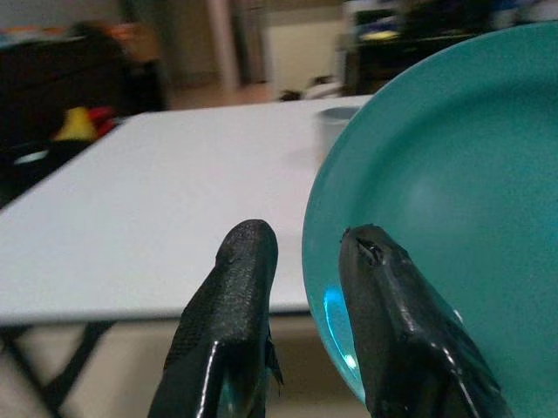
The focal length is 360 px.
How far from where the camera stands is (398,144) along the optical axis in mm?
158

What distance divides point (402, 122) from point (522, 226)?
0.06 m

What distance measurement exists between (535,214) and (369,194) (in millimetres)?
63

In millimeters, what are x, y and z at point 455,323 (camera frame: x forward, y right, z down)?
(62, 31, 20)

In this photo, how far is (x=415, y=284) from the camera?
69mm

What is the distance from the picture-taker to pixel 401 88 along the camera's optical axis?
0.15 meters

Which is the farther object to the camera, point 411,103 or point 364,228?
point 411,103

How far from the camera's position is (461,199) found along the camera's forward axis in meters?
0.15

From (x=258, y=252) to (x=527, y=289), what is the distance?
109 mm

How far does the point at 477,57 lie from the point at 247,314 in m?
0.13

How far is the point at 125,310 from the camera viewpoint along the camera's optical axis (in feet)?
0.95

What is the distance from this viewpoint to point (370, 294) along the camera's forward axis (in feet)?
0.24

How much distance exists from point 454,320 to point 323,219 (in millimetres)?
95

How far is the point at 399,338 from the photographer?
6.0cm

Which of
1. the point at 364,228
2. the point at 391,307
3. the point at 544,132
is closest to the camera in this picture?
the point at 391,307

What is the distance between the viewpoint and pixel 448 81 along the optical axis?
0.14 meters

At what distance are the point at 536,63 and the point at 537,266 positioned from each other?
2.89 inches

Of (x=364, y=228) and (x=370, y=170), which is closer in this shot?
(x=364, y=228)

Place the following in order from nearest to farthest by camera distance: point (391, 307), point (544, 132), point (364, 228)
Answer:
point (391, 307) → point (364, 228) → point (544, 132)

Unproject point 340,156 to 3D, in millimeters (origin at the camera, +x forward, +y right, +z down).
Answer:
(156, 26, -24)

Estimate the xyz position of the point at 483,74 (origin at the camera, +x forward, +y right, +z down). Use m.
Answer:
(0.134, 0.077, -0.052)

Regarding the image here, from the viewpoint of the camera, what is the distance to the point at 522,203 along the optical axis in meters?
0.14

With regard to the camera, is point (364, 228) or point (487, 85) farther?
point (487, 85)
